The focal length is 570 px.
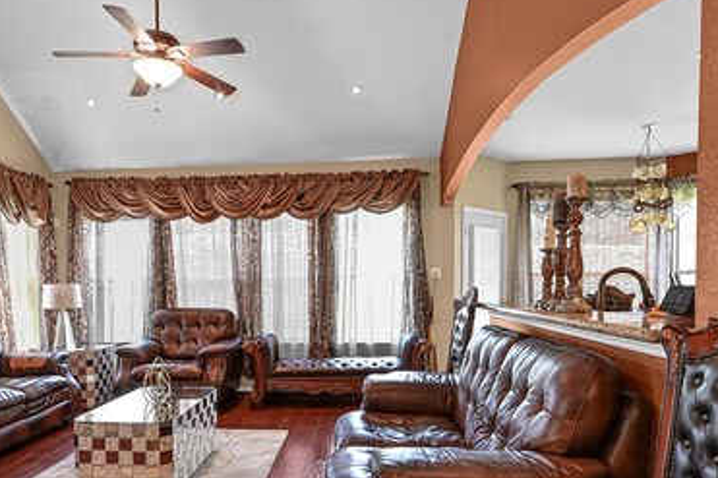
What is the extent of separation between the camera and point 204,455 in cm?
353

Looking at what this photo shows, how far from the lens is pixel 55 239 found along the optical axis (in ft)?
20.3

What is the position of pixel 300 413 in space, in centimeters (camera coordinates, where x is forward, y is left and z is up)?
(507, 53, -159)

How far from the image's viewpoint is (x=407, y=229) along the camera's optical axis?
6.23 metres

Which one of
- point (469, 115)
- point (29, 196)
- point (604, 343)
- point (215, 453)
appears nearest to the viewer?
point (604, 343)

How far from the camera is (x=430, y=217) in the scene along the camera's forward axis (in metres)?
6.33

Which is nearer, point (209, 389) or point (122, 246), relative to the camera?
point (209, 389)

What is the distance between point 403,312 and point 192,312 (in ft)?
7.37

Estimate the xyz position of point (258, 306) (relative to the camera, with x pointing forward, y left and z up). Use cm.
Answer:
(615, 111, -75)

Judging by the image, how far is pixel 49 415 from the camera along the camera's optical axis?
4.05 metres

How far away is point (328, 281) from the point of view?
6.17 metres

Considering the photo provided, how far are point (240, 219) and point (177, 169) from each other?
97 cm

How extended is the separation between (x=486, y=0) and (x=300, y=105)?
2170 mm

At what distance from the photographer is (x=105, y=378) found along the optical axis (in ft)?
16.9

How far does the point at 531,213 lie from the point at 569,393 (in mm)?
5253

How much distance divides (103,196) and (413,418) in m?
4.57

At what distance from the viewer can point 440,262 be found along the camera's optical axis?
627cm

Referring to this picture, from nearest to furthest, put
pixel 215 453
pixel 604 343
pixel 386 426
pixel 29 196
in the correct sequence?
pixel 604 343, pixel 386 426, pixel 215 453, pixel 29 196

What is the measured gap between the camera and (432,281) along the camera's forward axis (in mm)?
6265

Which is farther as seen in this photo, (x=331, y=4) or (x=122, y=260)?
(x=122, y=260)

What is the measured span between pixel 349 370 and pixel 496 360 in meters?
2.73

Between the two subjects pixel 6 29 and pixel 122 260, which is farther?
pixel 122 260

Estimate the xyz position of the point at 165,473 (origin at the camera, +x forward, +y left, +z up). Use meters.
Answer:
(2.87, 1.04, -1.25)
